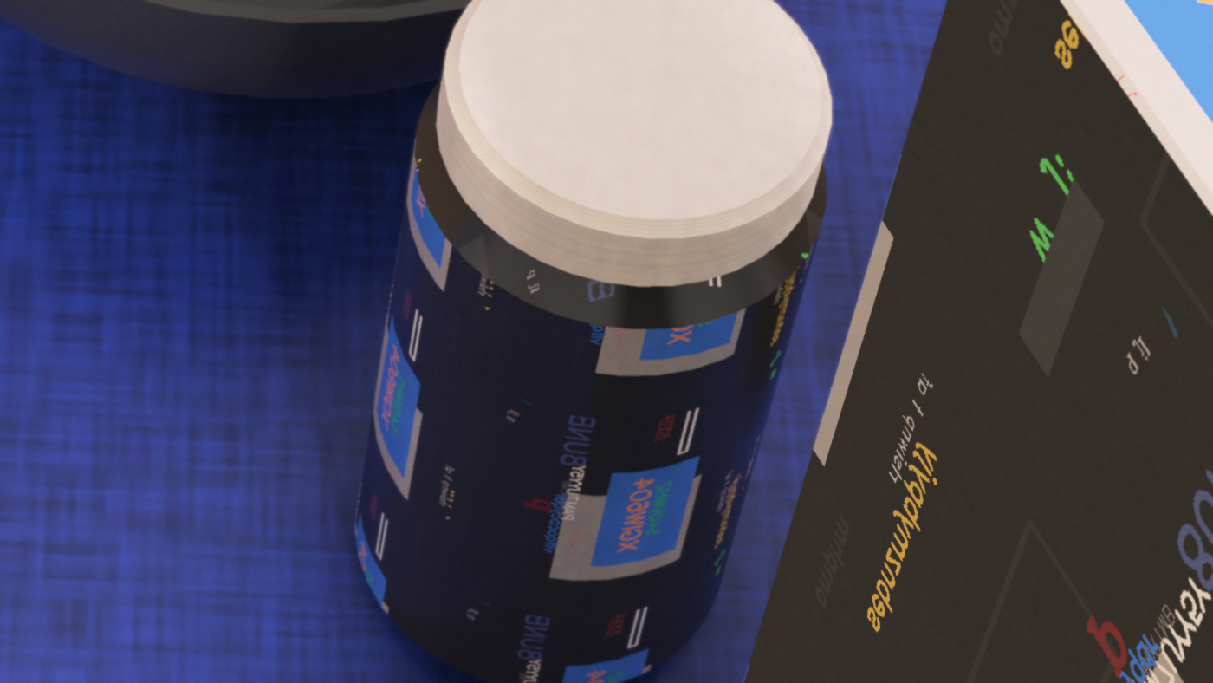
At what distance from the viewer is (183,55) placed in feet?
2.314

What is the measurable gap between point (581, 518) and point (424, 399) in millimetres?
31

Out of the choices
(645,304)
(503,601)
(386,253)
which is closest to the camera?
(645,304)

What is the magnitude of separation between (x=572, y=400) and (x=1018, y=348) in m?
0.208

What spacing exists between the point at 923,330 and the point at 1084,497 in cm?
3.2

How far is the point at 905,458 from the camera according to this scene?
0.453 metres

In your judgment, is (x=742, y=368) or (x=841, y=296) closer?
(x=742, y=368)

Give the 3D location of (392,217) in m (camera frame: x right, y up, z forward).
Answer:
(-0.039, 0.023, 0.752)

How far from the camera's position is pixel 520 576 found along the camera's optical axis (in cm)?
66.1

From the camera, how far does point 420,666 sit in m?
0.692

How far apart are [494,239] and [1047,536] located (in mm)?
198

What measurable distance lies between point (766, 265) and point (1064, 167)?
0.216 m

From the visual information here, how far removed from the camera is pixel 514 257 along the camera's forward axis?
61.1 centimetres

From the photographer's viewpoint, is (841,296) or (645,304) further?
(841,296)

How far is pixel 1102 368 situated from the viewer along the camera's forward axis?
407mm

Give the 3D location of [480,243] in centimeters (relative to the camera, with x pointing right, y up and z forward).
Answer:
(-1.9, 1.4, 61.3)

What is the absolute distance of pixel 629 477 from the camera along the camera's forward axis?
2.098 ft

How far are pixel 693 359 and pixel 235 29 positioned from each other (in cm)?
12.2

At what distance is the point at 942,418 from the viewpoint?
0.442m

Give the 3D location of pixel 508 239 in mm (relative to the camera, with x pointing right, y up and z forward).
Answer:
(-14, 15, 608)

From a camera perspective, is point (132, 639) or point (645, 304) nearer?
point (645, 304)

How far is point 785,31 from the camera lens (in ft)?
2.049

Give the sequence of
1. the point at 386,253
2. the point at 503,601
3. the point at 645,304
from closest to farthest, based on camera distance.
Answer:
the point at 645,304
the point at 503,601
the point at 386,253
